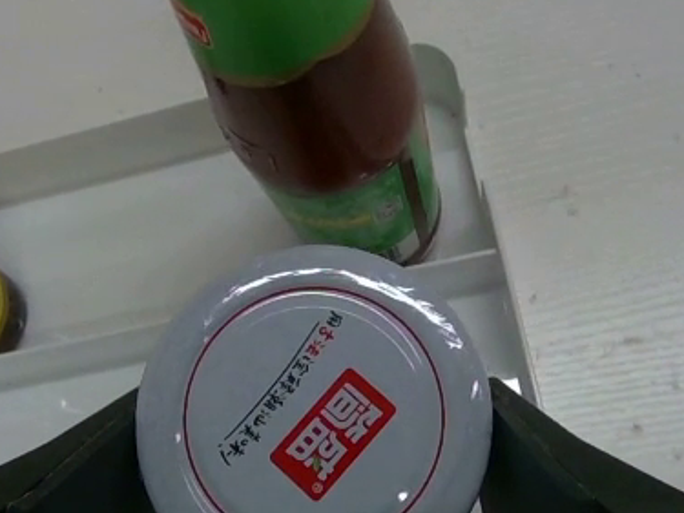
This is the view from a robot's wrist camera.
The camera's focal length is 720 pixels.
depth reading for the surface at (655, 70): 271 mm
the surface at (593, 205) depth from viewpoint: 259 mm
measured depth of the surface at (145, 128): 273 mm
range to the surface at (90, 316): 282 mm
